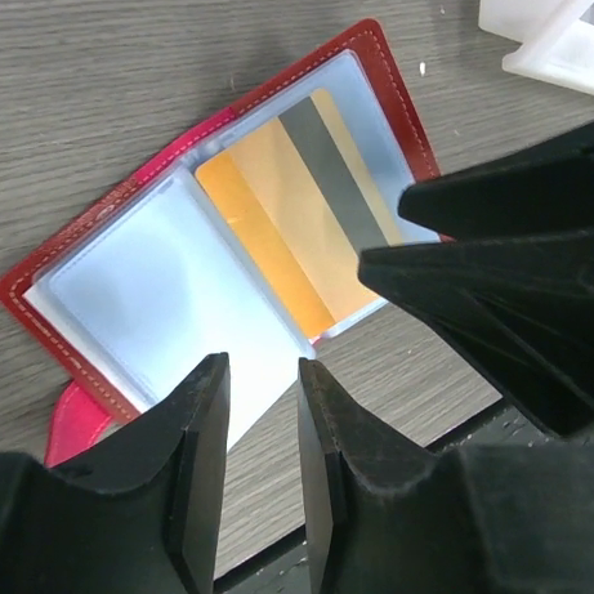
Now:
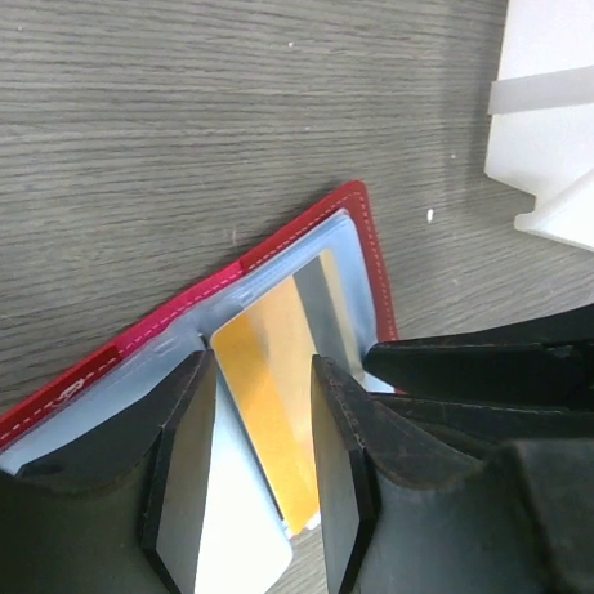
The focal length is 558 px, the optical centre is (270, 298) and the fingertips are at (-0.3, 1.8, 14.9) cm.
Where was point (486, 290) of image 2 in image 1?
[493, 142]
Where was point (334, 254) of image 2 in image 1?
[331, 94]
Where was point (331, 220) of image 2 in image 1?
[330, 63]
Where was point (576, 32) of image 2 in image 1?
out of view
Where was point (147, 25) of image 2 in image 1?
out of view
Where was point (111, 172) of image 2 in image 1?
[123, 28]
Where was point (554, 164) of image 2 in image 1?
[535, 2]
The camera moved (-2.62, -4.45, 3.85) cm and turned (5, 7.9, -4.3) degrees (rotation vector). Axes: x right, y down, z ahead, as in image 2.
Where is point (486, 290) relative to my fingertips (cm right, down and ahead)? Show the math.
In image 1: (493, 142)
Lens distortion: small
Corrected for the turn = (493, 142) rotated by (-5, -7.9, 4.3) degrees = (413, 212)
Shift in y = 212 - 290 = -78 px
Pixels from centre = 212 - 298 = -86 px
Depth = (focal length * move down - pixels from centre * move ahead) / shift = (558 * (-4.45) - (-86) * 3.85) / (-78) = (-2483.1 - (-331.1)) / (-78) = -2152 / (-78) = 27.6 cm
Right of the camera = (x - centre x) * depth / focal length = (486 - 270) * 27.6 / 558 = 10.7 cm
Down from the camera = (y - centre y) * depth / focal length = (290 - 298) * 27.6 / 558 = -0.4 cm
From the fingertips = (right, down, depth) - fingertips = (10.7, -0.4, 27.6) - (-0.3, 1.8, 14.9) = (11.0, -2.2, 12.7) cm
If I closed now, would that point be between the fingertips? no
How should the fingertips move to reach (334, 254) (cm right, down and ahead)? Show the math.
In image 1: (331, 94)
Lens distortion: small
Corrected for the turn = (331, 94) rotated by (-5, -7.9, 4.3) degrees = (266, 151)
Shift in y = 151 - 254 = -103 px
Pixels from centre = 151 - 298 = -147 px
Depth = (focal length * move down - pixels from centre * move ahead) / shift = (558 * (-4.45) - (-147) * 3.85) / (-103) = (-2483.1 - (-565.95)) / (-103) = -1917.15 / (-103) = 18.6 cm
Right of the camera = (x - centre x) * depth / focal length = (334 - 270) * 18.6 / 558 = 2.1 cm
Down from the camera = (y - centre y) * depth / focal length = (254 - 298) * 18.6 / 558 = -1.5 cm
From the fingertips = (right, down, depth) - fingertips = (2.1, -1.5, 18.6) - (-0.3, 1.8, 14.9) = (2.4, -3.3, 3.7) cm
If I closed now, would that point be between the fingertips? no
